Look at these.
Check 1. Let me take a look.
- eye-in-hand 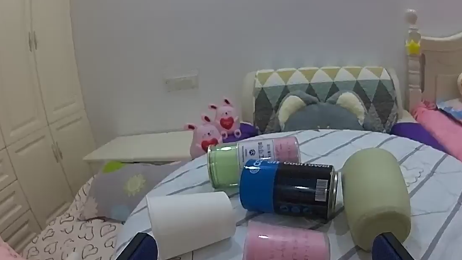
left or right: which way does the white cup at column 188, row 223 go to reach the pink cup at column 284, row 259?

Right

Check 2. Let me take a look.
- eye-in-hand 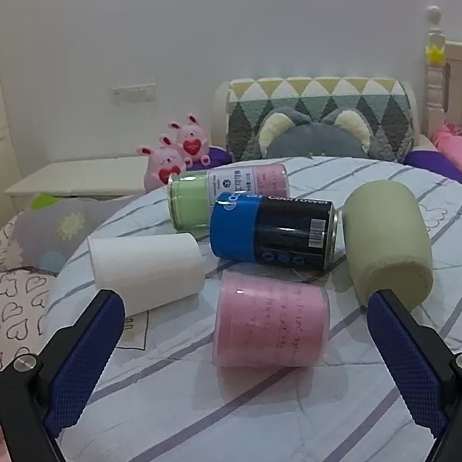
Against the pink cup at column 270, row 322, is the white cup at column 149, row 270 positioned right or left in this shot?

Left

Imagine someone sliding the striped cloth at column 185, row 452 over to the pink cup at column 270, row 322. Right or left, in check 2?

Right

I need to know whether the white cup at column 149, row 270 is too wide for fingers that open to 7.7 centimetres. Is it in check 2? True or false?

False

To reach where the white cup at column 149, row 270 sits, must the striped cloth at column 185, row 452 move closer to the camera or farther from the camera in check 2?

Farther

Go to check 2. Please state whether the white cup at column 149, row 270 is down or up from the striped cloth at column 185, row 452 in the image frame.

Up

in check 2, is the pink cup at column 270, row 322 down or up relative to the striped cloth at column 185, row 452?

Up

